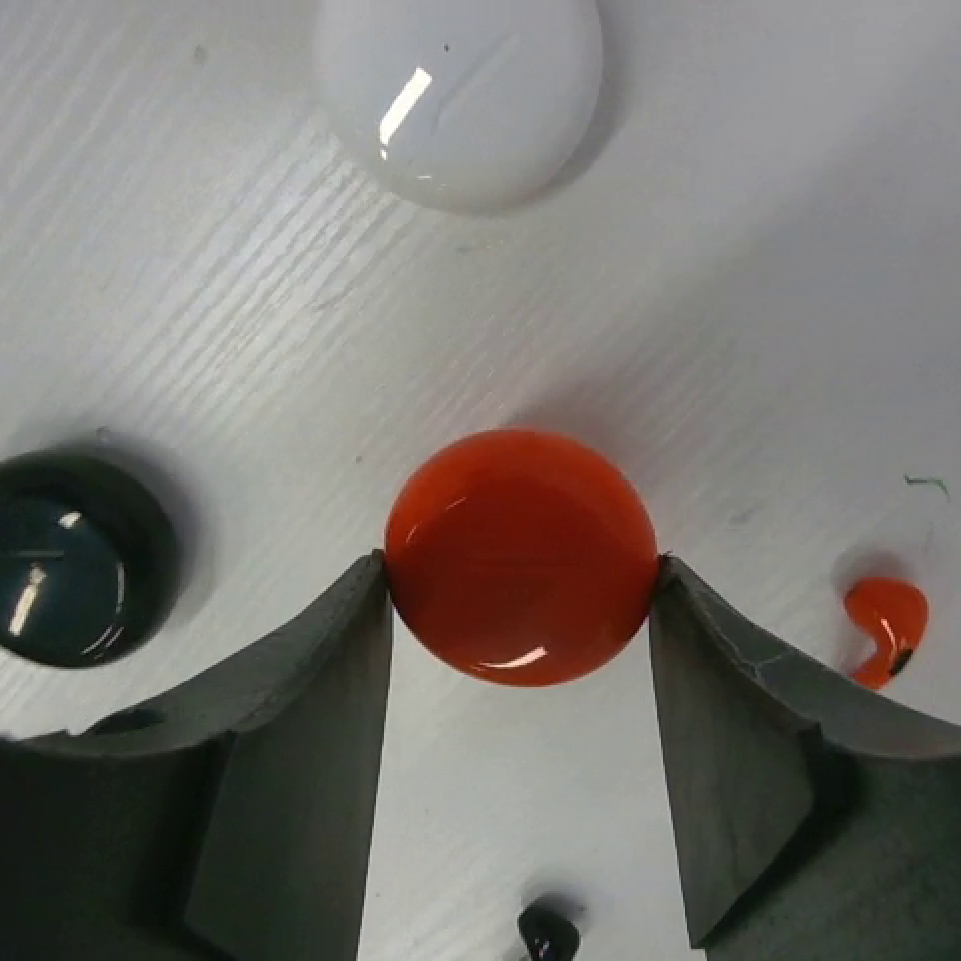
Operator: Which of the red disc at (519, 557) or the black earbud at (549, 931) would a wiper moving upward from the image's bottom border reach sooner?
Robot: the black earbud
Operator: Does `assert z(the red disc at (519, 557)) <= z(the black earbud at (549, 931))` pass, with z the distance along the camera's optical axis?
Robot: yes
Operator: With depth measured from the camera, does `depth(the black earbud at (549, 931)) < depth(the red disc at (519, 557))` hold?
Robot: no
